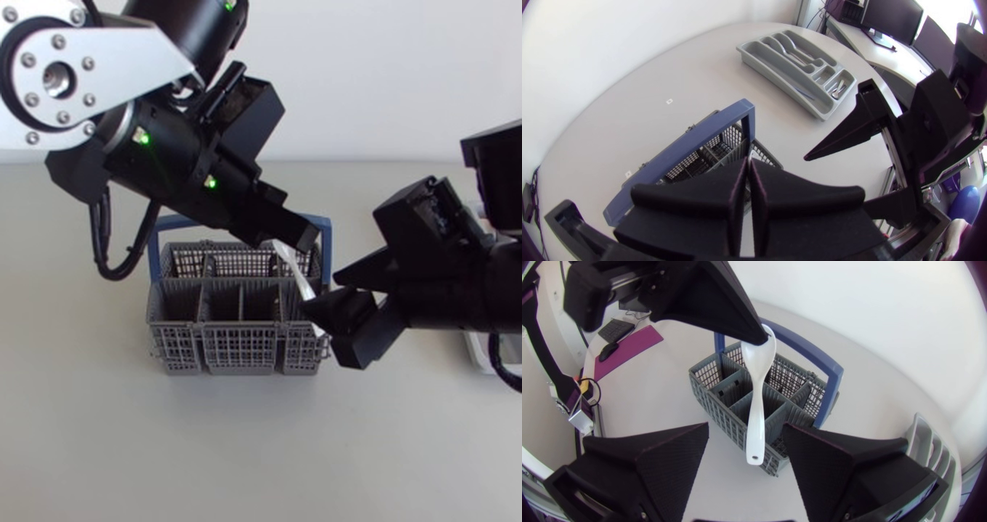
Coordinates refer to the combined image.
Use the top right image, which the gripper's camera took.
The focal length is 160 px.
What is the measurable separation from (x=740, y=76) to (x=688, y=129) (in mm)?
301

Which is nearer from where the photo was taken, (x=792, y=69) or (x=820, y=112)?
(x=820, y=112)

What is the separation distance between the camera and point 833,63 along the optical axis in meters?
0.534

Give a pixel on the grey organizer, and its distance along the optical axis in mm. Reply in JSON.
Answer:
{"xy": [802, 62], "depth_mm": 559}

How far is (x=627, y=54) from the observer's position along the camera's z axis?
0.462m

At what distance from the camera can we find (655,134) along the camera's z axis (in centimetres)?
37.5

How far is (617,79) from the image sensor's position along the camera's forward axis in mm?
485

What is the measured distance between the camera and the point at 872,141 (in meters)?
0.394

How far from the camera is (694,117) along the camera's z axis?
41.0 cm

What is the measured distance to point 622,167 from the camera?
315mm

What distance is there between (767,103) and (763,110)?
2.6 centimetres

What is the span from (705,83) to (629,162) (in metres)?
0.318

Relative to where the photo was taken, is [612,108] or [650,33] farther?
[650,33]

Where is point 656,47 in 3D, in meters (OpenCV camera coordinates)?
(-0.365, -0.285, 0.546)

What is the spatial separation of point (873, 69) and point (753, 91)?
64.8 centimetres

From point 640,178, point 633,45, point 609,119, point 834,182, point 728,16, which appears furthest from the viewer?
point 728,16

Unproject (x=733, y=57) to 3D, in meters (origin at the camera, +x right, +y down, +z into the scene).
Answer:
(-0.050, -0.221, 0.563)

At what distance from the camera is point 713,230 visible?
4.0 centimetres
